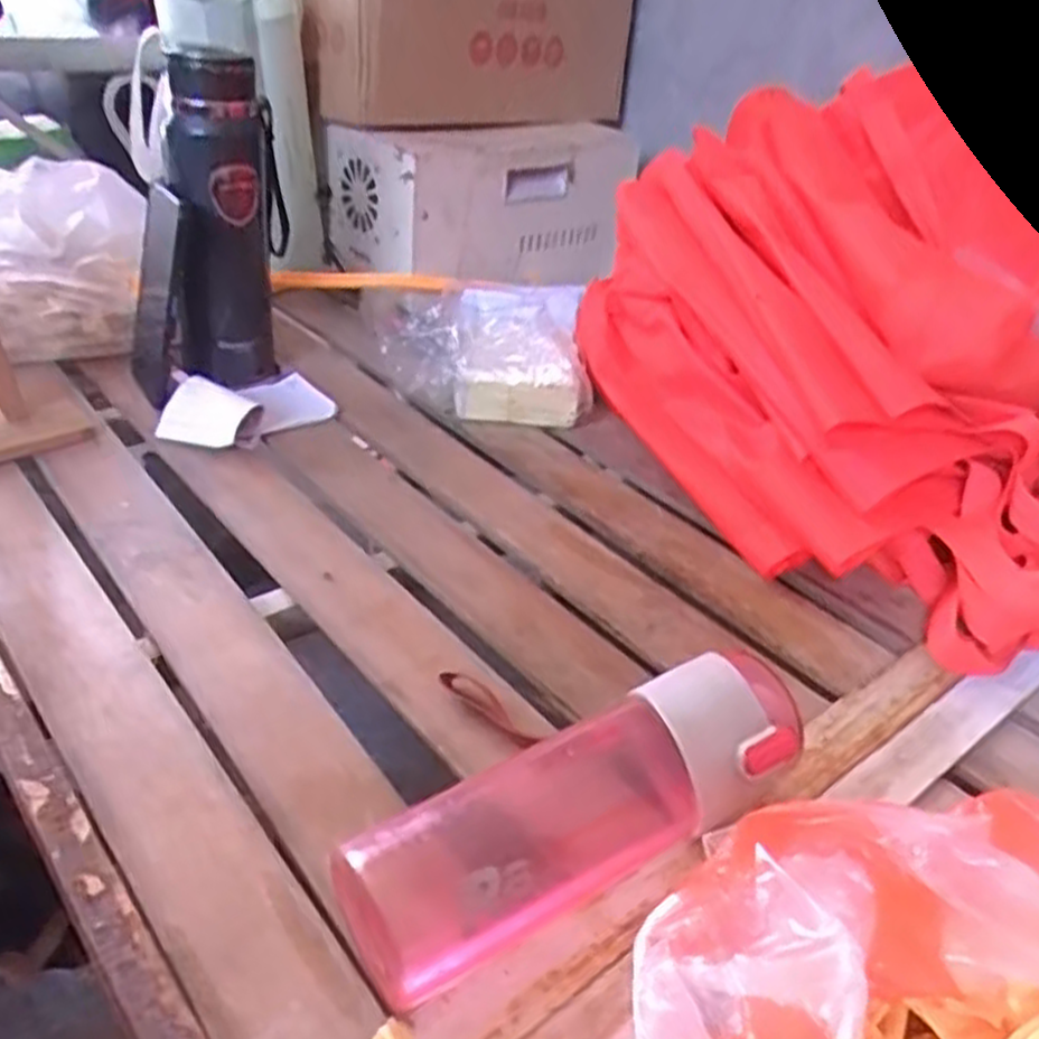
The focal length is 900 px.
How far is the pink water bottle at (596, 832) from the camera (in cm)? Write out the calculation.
Edges: (355, 942), (794, 701)
Actual span ~ 22.4 cm
Apparent span = sqrt((794 - 355)**2 + (942 - 701)**2) = 501 px
Distance from the camera = focal length * actual span / apparent span = 900 * 22.4 / 501 = 40.2 cm
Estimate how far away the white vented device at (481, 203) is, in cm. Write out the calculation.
Edges: (327, 170), (638, 168)
Actual span ~ 35.2 cm
Apparent span = sqrt((638 - 327)**2 + (170 - 168)**2) = 311 px
Distance from the camera = focal length * actual span / apparent span = 900 * 35.2 / 311 = 101.9 cm
